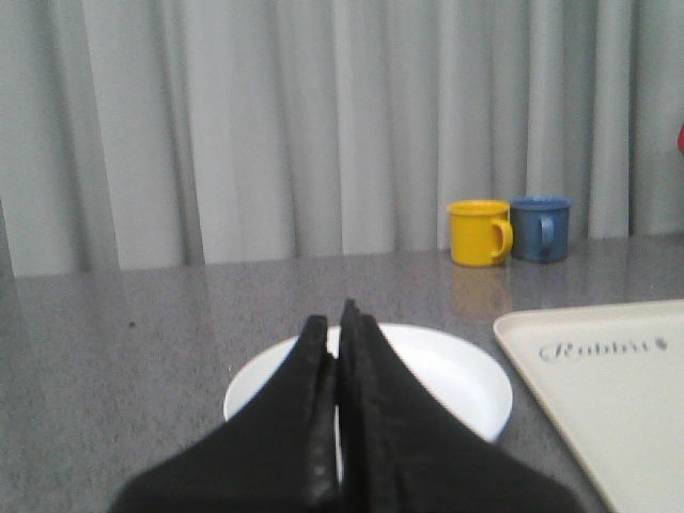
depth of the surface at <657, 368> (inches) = 14.5
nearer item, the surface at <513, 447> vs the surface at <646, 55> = surface at <513, 447>
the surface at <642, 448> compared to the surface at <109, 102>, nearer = surface at <642, 448>
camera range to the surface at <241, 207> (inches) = 28.5
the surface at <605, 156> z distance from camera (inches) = 28.3
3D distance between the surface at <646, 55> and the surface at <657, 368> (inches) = 19.9
